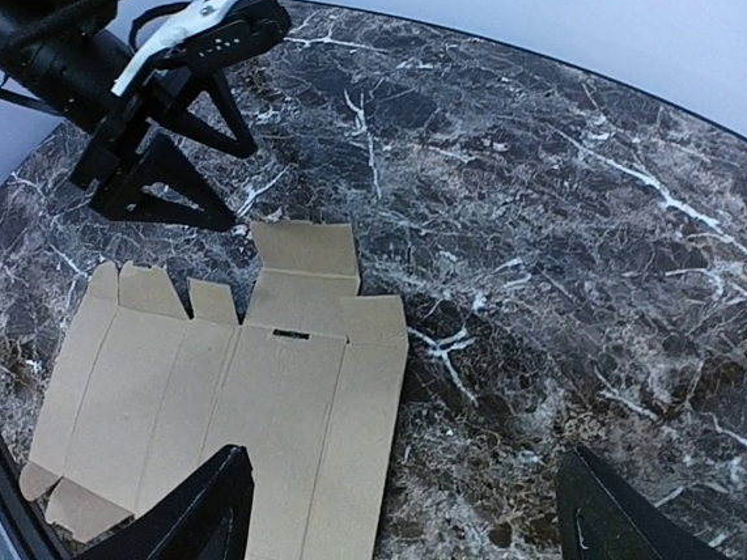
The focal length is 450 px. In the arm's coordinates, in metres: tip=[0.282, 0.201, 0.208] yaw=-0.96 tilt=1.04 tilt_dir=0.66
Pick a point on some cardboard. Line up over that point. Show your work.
Cardboard: pixel (157, 386)
Spot straight below the gripper: (435, 499)
Gap right in the image ≈ -0.222 m
Gap up in the image ≈ 0.074 m
Image right, in the arm's axes = (cos(yaw), sin(yaw)) = (cos(-0.96), sin(-0.96)) = (0.574, -0.819)
Image up, in the arm's axes = (-sin(yaw), cos(yaw)) = (0.819, 0.574)
Move = gap right * image right + gap up * image up = -0.222 * (0.574, -0.819) + 0.074 * (0.819, 0.574) = (-0.067, 0.224) m
New position = tip + move = (0.282, 0.201) + (-0.067, 0.224) = (0.215, 0.425) m
Length of the move = sqrt((-0.067)^2 + 0.224^2) = 0.234 m
Lined up to begin with (within 0.02 m)? 0.234 >= 0.02, so no
